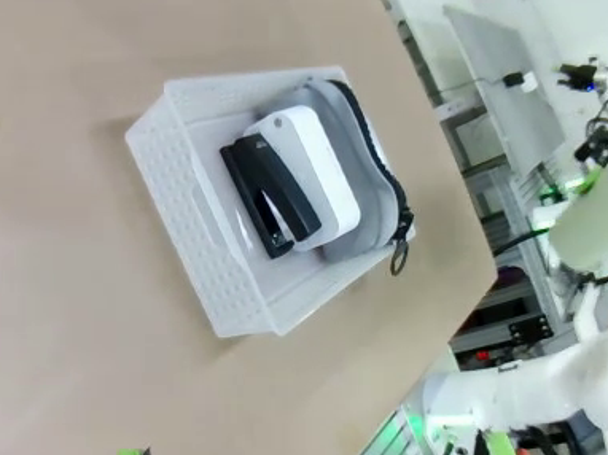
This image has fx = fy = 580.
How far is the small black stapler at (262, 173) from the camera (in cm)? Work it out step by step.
True size ~ 10.9 cm
Edge pixels: (243, 136), (295, 239)
Apparent size = sqrt((295 - 243)**2 + (239 - 136)**2) = 115 px
Depth = focal length * true size / apparent size = 580 * 10.9 / 115 = 55.0 cm
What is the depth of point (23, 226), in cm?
38.3
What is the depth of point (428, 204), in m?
0.864
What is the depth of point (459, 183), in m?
0.985
